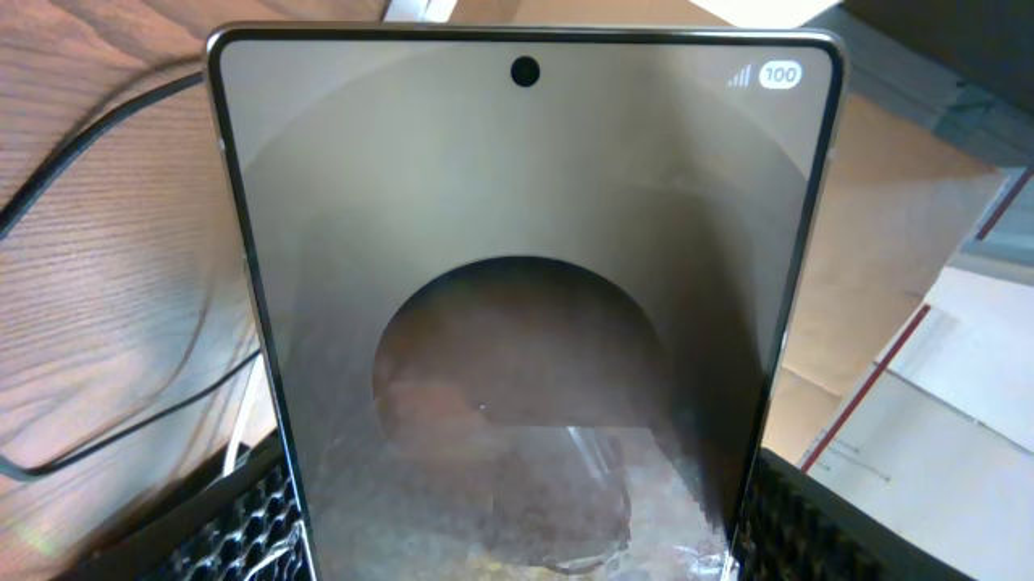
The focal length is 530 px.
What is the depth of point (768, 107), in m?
0.068
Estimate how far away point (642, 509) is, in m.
0.091
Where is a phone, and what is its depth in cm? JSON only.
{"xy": [525, 192], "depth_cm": 7.3}
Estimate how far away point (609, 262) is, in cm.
7.6
